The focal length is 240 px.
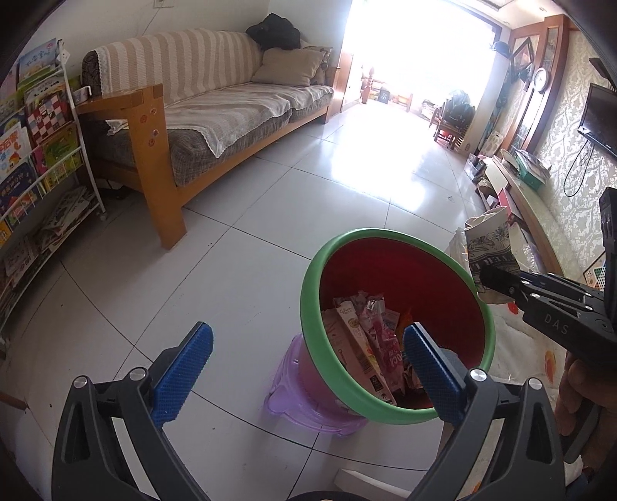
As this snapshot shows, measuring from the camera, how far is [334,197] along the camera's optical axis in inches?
46.17

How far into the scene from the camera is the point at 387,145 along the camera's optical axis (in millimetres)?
1905

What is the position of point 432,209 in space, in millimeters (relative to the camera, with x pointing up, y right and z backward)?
(316, 771, -1312)

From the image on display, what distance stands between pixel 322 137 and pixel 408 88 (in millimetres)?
3331

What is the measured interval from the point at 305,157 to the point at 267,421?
141.9cm

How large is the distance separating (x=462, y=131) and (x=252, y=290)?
3.233 m

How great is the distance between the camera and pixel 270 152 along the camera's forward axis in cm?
139.9

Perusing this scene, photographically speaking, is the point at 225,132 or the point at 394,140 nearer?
the point at 225,132

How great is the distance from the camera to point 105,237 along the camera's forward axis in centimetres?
76.8

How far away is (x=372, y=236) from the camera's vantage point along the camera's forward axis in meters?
0.305

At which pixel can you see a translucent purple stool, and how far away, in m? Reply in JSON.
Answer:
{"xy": [286, 389], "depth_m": 0.423}

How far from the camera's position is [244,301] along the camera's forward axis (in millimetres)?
723

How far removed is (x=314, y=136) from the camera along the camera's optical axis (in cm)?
170.6

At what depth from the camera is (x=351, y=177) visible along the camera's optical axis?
1353mm

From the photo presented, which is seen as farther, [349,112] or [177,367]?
[349,112]

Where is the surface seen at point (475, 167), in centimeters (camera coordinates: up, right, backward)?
(91.7, 164.8, -178.7)

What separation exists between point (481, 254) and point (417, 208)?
1253 millimetres

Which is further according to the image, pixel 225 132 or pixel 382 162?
pixel 382 162
